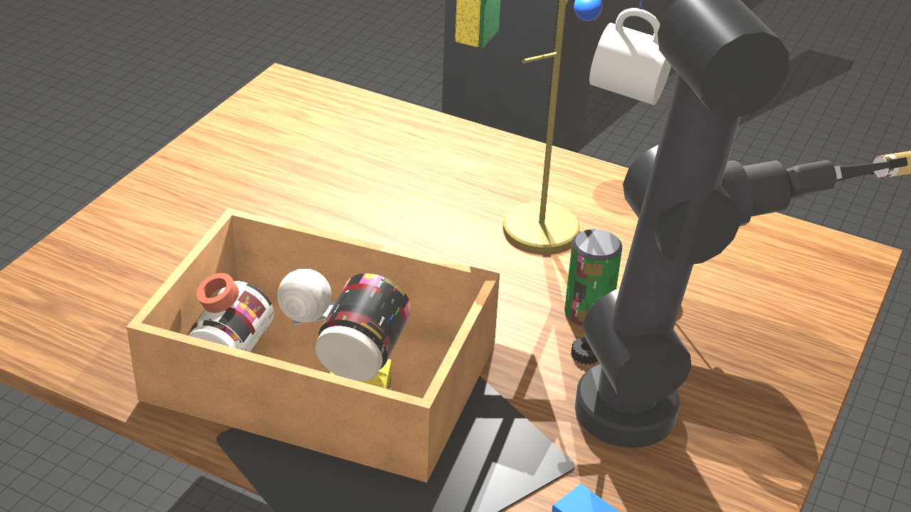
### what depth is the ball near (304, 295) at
About 5.1 ft

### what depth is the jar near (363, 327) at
About 4.9 ft

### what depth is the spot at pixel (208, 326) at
About 5.2 ft

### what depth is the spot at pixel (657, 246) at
About 4.6 ft

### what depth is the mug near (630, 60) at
About 5.4 ft

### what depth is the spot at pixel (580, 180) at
About 6.6 ft

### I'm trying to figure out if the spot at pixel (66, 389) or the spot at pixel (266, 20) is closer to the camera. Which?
The spot at pixel (66, 389)

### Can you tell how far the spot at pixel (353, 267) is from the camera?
About 5.5 ft

